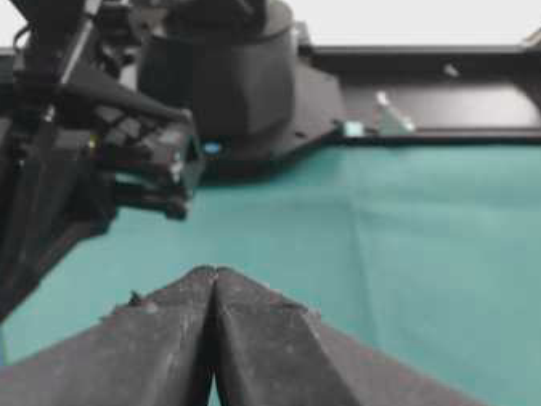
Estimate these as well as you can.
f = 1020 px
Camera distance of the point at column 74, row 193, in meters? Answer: 0.391 m
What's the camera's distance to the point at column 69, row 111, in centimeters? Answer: 40.1 cm
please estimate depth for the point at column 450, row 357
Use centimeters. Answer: 53.2 cm
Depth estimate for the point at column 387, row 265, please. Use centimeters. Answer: 59.7 cm
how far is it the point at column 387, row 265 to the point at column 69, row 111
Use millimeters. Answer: 255 mm
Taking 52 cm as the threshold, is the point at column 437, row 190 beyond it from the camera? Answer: Yep
